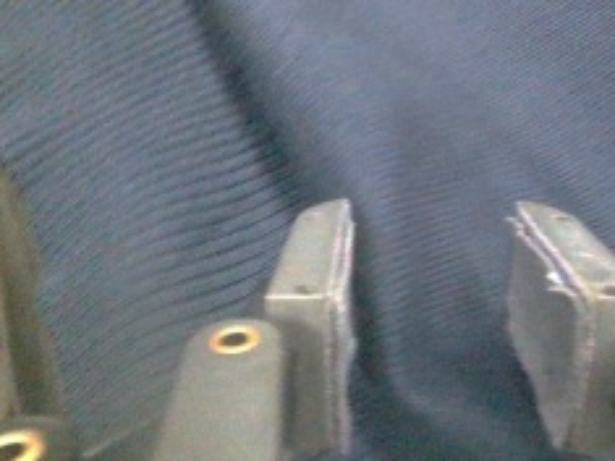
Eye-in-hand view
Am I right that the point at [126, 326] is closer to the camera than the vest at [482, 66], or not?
yes
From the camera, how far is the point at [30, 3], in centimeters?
17.4
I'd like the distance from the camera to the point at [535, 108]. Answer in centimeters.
17.2
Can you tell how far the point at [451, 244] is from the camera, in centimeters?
14.8
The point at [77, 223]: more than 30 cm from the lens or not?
no
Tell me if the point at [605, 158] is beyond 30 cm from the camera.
no
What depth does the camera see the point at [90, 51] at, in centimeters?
16.3
